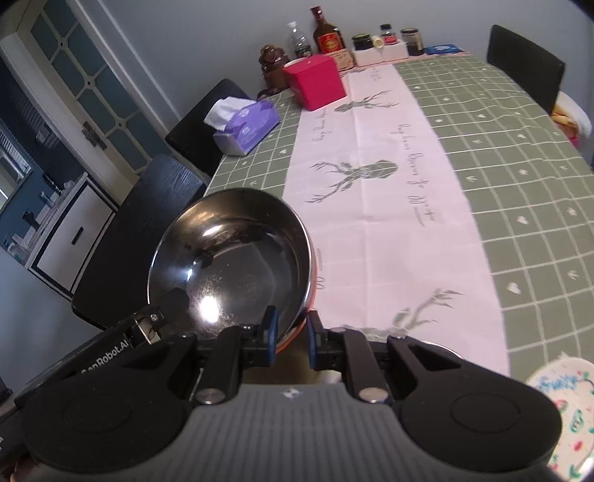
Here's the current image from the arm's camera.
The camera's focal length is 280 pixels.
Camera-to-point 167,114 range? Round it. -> About 112cm from the camera.
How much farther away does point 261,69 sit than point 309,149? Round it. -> 36cm behind.
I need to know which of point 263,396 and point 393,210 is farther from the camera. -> That's point 393,210.
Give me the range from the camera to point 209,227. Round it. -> Somewhere near 20cm.
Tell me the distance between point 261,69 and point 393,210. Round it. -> That's roughly 87cm.
